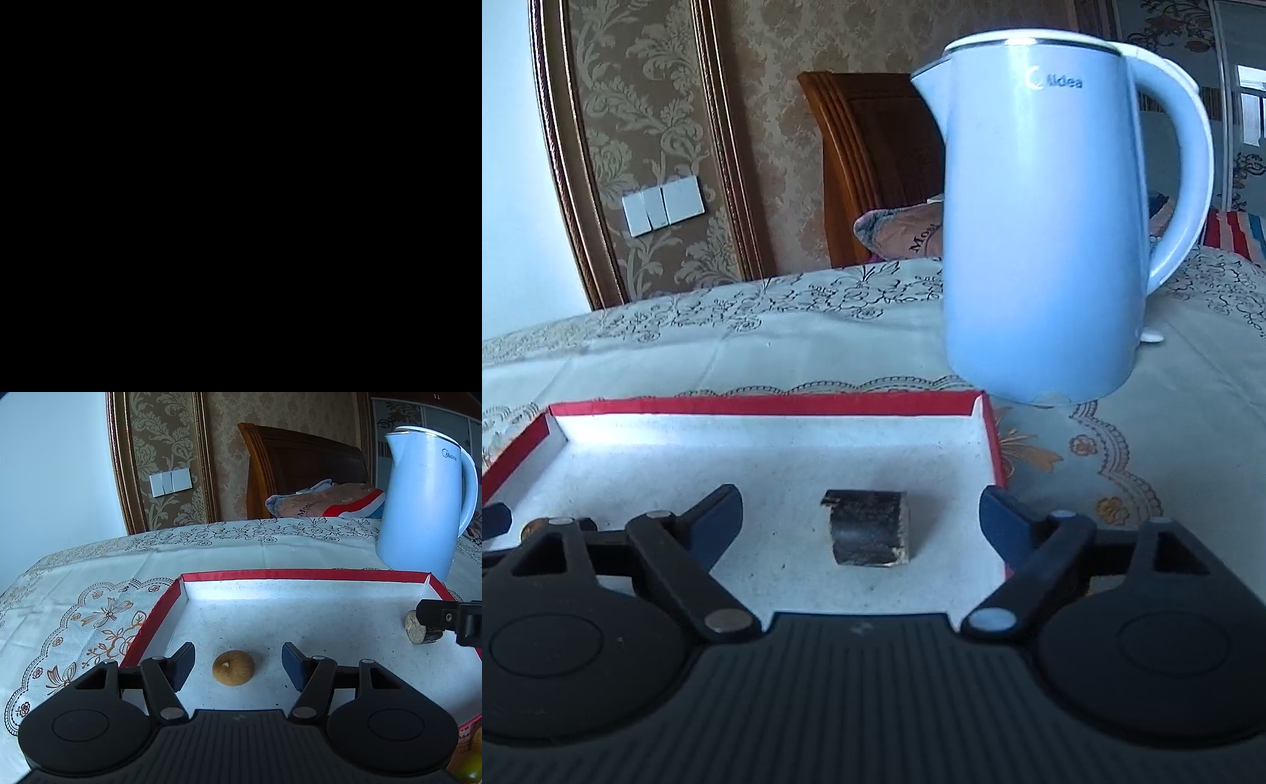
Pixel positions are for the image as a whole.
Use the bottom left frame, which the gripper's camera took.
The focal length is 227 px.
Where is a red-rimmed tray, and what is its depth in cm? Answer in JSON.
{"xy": [301, 574], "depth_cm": 23.8}
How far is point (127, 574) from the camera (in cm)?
34.2
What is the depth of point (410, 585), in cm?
22.0
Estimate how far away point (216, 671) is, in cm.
15.9
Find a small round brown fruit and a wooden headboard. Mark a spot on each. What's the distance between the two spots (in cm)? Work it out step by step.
Small round brown fruit: pixel (233, 666), depth ≈ 15.7 cm
Wooden headboard: pixel (301, 461), depth ≈ 117.5 cm
Offset in the image plane ≈ 93.6 cm
Depth offset = 117.5 − 15.7 = 101.8 cm
Distance = √(offset in the image plane² + depth offset²) = √(93.6² + 101.8²) = 138.3 cm
